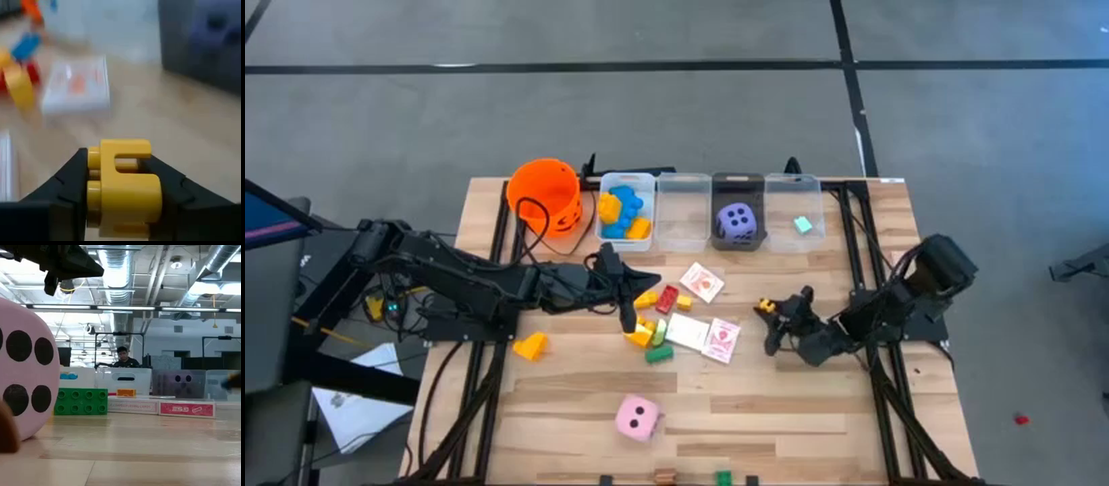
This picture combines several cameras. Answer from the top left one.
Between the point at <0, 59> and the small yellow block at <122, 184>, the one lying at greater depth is the point at <0, 59>.
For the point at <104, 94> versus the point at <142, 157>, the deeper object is the point at <104, 94>.
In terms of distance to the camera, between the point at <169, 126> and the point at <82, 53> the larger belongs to the point at <82, 53>.
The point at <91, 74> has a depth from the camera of 24.1 cm.
